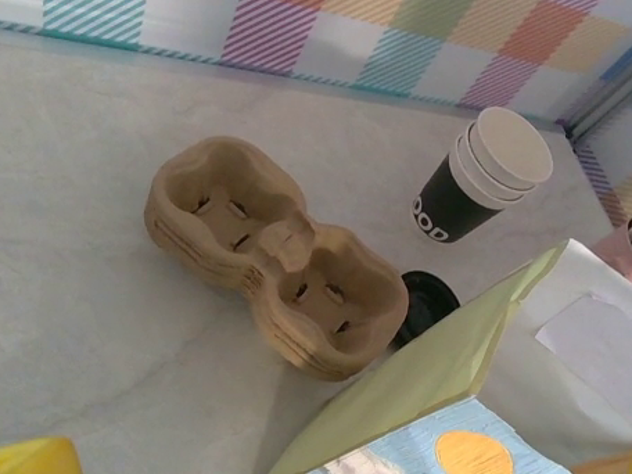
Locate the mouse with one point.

I don't see a mouse.

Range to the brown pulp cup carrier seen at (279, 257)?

Roughly 0.408 m.

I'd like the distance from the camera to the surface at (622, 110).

The surface at (622, 110) sits about 0.834 m away.

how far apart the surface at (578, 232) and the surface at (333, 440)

0.566 m

